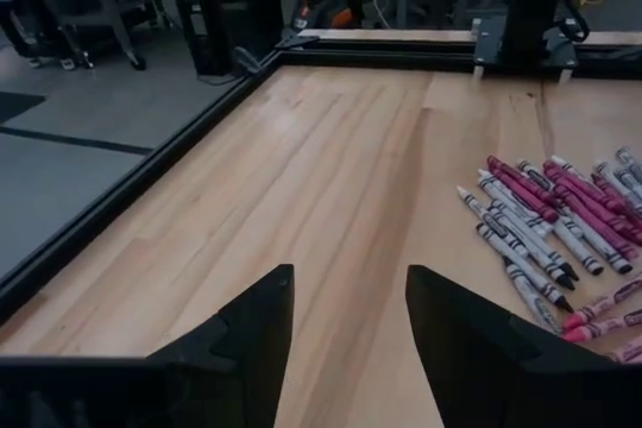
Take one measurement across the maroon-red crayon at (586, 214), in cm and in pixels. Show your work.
True size ≈ 7.9 cm
Edges: (556, 185), (634, 258)
Size in pixels = √((634 − 556)² + (258 − 185)²) = 107 px
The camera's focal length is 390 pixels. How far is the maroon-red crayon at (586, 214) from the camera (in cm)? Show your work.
Distance = focal length × true size / size in pixels = 390 × 7.9 / 107 = 28.8 cm
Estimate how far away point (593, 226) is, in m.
0.296
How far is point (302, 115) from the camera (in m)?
0.499
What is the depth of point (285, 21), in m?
2.860
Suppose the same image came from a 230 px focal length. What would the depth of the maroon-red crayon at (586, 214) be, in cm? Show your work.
Distance = focal length × true size / size in pixels = 230 × 7.9 / 107 = 17.0 cm
